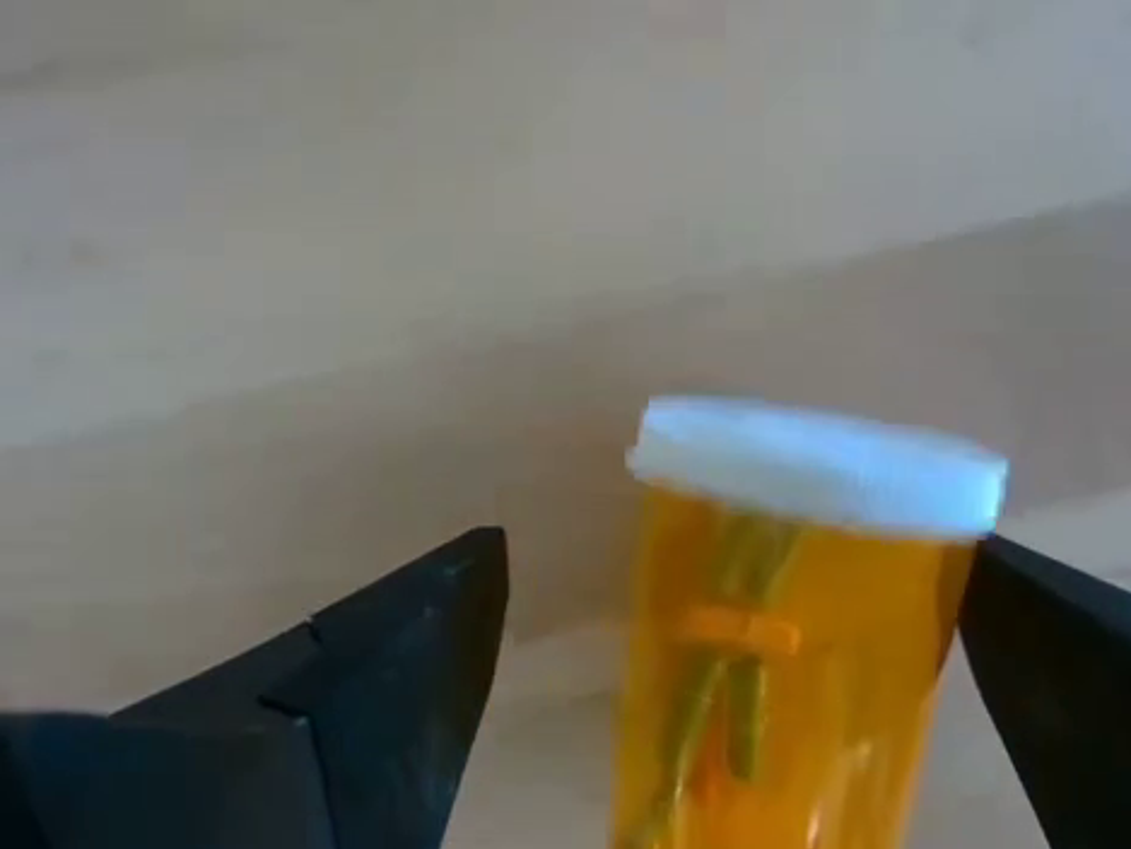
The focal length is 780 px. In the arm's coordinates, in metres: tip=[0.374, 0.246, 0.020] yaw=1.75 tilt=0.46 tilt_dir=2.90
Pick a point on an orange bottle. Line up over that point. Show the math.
Orange bottle: at (789, 652)
Where the gripper would land: (727, 577)
Gap right in the image ≈ 0.006 m
Gap up in the image ≈ -0.009 m
Image right, in the arm's axes = (cos(yaw), sin(yaw)) = (cos(1.75), sin(1.75)) = (-0.178, 0.984)
Image up, in the arm's axes = (-sin(yaw), cos(yaw)) = (-0.984, -0.178)
Move = gap right × image right + gap up × image up = 0.006 × (-0.178, 0.984) + (-0.009) × (-0.984, -0.178) = (0.008, 0.008) m
New position = tip + move = (0.374, 0.246) + (0.008, 0.008) = (0.382, 0.254) m
Length of the move = √(0.008² + 0.008²) = 0.011 m
Already lined up (within 0.02 m)? 0.011 < 0.02, so yes
